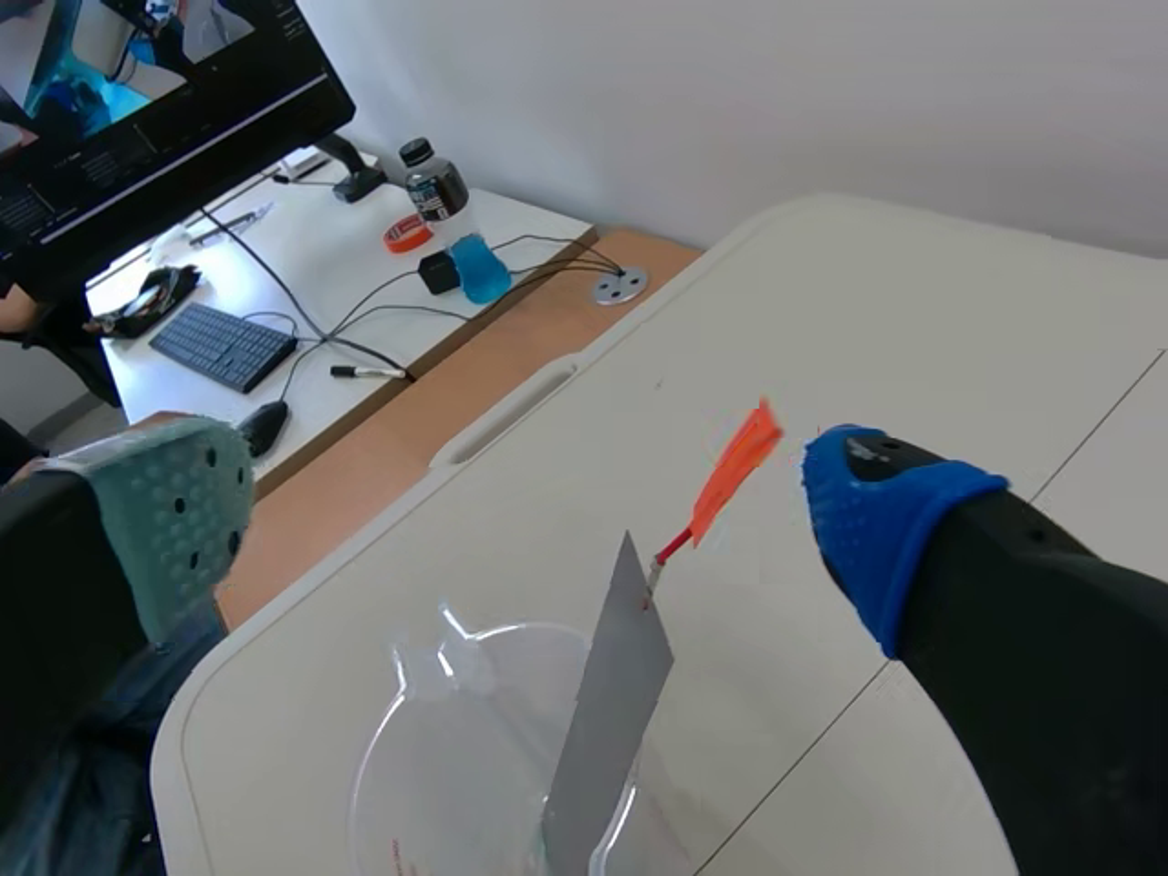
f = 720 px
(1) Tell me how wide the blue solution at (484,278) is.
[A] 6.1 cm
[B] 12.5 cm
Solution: [A]
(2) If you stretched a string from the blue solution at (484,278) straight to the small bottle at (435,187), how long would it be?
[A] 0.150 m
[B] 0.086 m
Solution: [A]
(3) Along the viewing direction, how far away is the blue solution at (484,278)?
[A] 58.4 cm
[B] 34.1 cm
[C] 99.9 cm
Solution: [C]
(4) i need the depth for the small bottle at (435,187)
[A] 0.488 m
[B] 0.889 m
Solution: [B]
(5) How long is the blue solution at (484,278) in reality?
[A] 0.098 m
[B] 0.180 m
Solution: [A]
